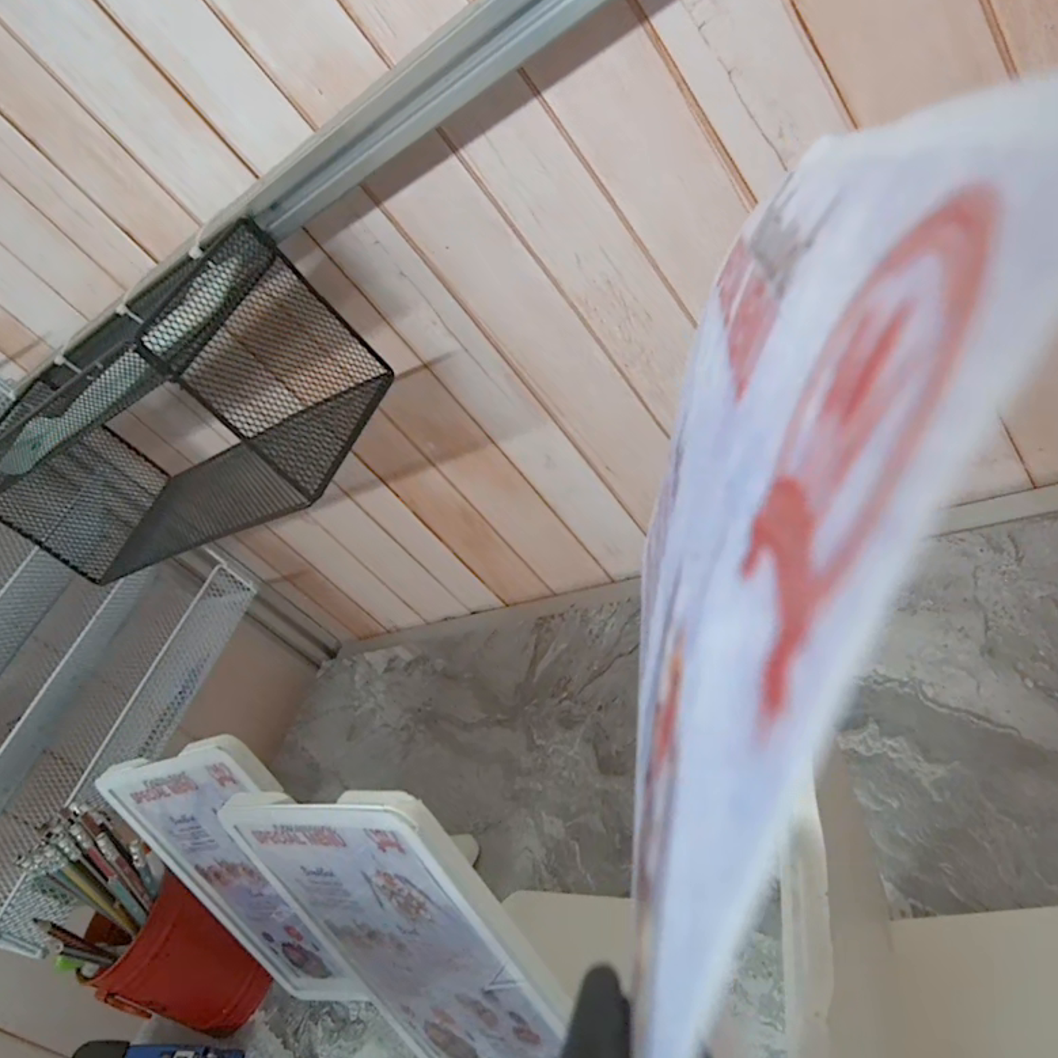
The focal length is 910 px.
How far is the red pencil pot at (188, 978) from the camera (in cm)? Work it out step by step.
Physical size ~ 10.9 cm
Opposite edges: (136, 937), (246, 1022)
Size in the image = sqrt((246 - 136)**2 + (1022 - 937)**2) = 139 px
Distance from the camera = focal length * physical size / size in the image = 910 * 10.9 / 139 = 71.4 cm
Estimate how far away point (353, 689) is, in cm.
93.9
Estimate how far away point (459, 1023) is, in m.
0.49
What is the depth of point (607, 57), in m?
0.47
